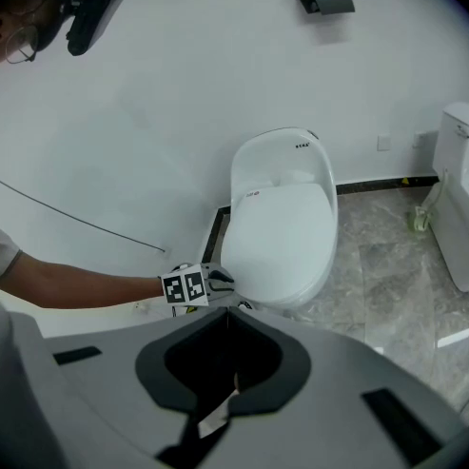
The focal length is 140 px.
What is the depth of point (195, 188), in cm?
107.5
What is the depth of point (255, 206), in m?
0.543
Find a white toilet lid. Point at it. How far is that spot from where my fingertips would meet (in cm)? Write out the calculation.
Where the fingertips would meet: at (218, 304), depth ≈ 10.7 cm
White toilet lid: at (286, 242), depth ≈ 42.0 cm
Forward = object depth - fingertip depth = 42.0 - 10.7 = 31.3 cm
Right of the fingertips ≈ 18.7 cm
Down from the fingertips ≈ -3.6 cm
Distance = √(forward² + right² + down²) = √(31.3² + 18.7² + (-3.6)²) = 36.6 cm
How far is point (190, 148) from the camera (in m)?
0.819
